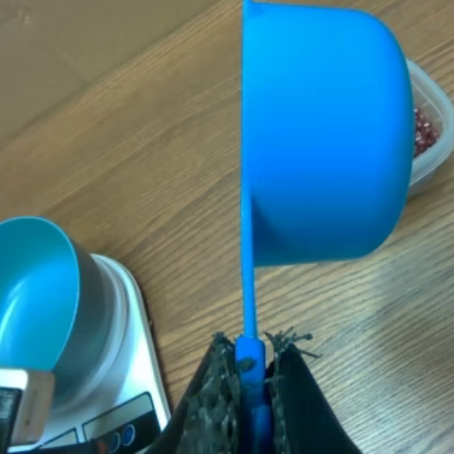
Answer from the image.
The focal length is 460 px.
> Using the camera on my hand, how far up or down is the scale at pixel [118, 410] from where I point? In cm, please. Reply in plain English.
Should be 24.7 cm down.
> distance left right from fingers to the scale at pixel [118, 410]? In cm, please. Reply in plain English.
Just about 12.4 cm left.
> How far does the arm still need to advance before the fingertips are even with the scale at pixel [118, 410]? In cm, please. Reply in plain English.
Around 19.8 cm forward.
